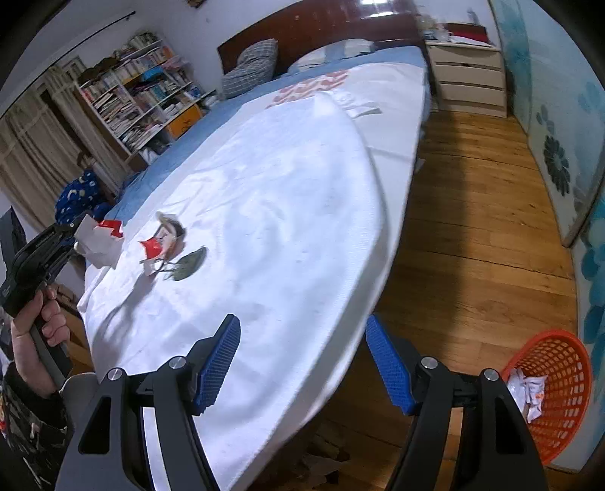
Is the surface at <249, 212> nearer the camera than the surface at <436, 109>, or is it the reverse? The surface at <249, 212>.
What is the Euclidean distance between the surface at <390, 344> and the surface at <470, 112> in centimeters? 175.1 centimeters.
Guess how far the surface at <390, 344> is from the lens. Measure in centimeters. 8.8 centimeters.
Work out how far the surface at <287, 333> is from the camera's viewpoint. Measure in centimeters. 18.5 centimeters.
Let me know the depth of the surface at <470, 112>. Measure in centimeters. 101.0 centimeters.
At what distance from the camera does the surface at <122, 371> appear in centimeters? 6.1 centimeters.
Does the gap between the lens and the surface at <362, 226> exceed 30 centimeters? No.
